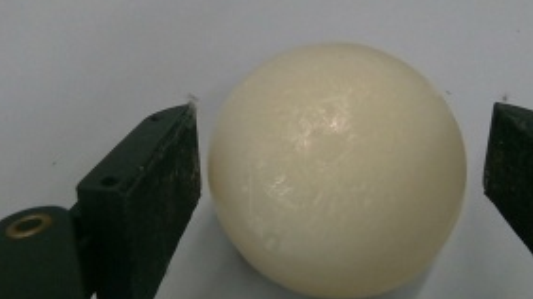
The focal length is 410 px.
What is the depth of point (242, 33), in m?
0.156
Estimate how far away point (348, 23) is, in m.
0.161
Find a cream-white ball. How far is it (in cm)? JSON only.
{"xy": [337, 152], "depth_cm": 9.6}
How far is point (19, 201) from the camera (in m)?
0.122
